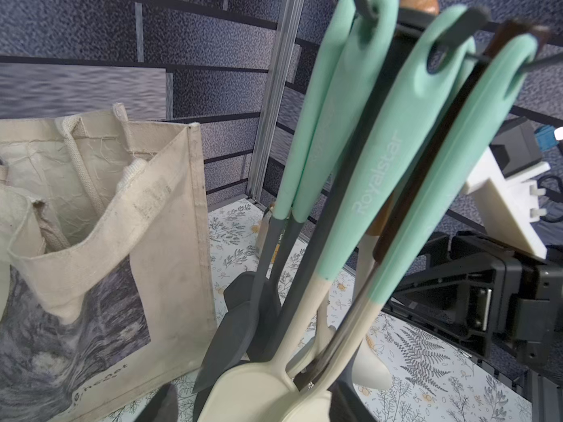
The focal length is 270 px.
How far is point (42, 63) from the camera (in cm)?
35.4
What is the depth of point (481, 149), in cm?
10.0
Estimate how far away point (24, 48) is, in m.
0.335
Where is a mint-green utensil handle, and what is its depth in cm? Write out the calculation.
Location: (494, 93)
Endpoints: (435, 158), (466, 176)
Apparent size = √((466 − 435)² + (176 − 158)²) = 36 px
Real size ≈ 1.3 cm
Depth = focal length × real size ÷ apparent size = 270 × 1.3 ÷ 36 = 9.8 cm
